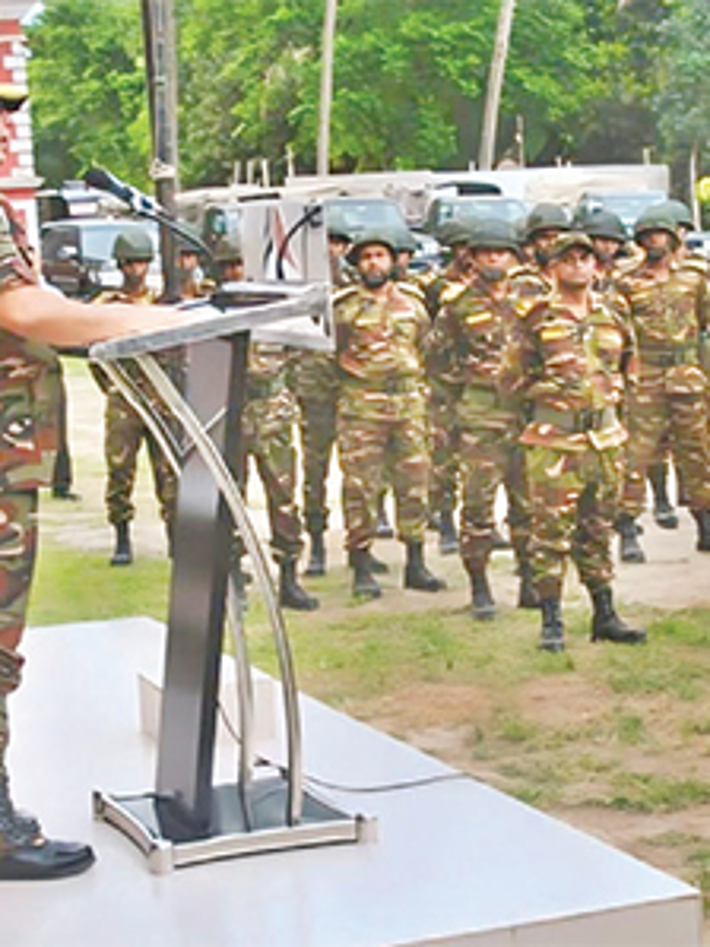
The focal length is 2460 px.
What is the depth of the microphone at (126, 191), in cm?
371.5
